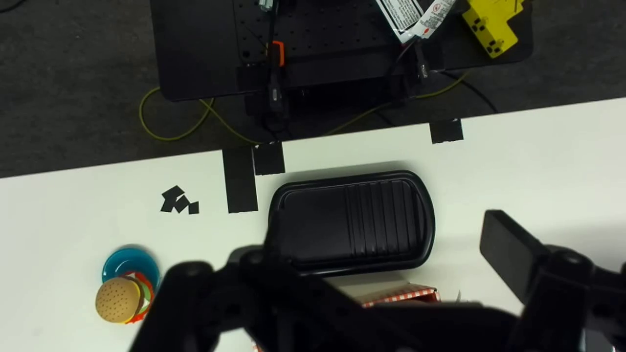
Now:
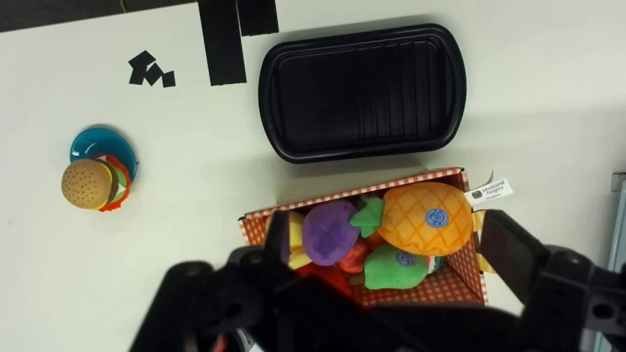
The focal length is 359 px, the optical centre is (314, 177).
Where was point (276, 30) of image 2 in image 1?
[283, 171]
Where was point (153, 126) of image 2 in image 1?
[177, 246]
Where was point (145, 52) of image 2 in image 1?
[176, 186]
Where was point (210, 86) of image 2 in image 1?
[227, 214]
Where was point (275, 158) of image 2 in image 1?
hidden
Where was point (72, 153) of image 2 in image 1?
[104, 272]
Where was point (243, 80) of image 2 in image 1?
[255, 209]
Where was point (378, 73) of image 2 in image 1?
[365, 205]
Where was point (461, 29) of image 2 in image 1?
[427, 172]
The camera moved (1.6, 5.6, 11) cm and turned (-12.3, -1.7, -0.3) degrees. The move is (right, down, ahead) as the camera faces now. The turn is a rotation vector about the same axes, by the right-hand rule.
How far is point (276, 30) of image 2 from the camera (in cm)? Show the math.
In image 1: (283, 171)
Lens distortion: small
Without the rotation = (283, 171) rotated by (12.3, 1.7, 0.3) degrees = (293, 92)
Shift in y = 92 - 30 = 62 px
Pixels from centre = 92 - 177 = -85 px
Depth = (focal length · move down - pixels from centre · move ahead) / shift = (359 · 5.6 - (-85) · 11) / 62 = (2010.4 - (-935)) / 62 = 2945.4 / 62 = 47.5 cm
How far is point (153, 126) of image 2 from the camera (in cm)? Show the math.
In image 1: (177, 246)
Lens distortion: small
Without the rotation = (177, 246) rotated by (12.3, 1.7, 0.3) degrees = (191, 167)
Shift in y = 167 - 126 = 41 px
Pixels from centre = 167 - 177 = -10 px
Depth = (focal length · move down - pixels from centre · move ahead) / shift = (359 · 5.6 - (-10) · 11) / 41 = (2010.4 - (-110)) / 41 = 2120.4 / 41 = 51.7 cm
